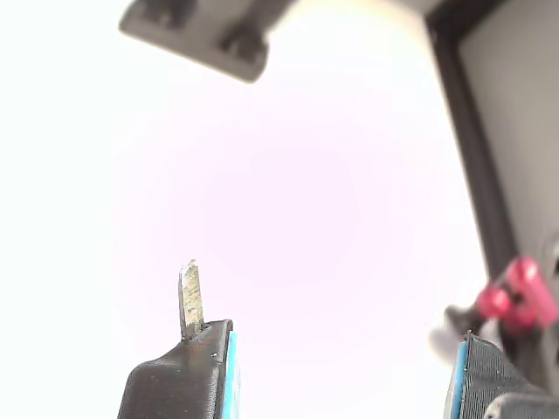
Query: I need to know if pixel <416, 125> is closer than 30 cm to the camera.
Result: nope
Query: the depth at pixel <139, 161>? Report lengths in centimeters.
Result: About 39.1 cm.
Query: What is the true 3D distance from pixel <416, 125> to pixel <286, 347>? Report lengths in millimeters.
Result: Best guess: 318 mm.
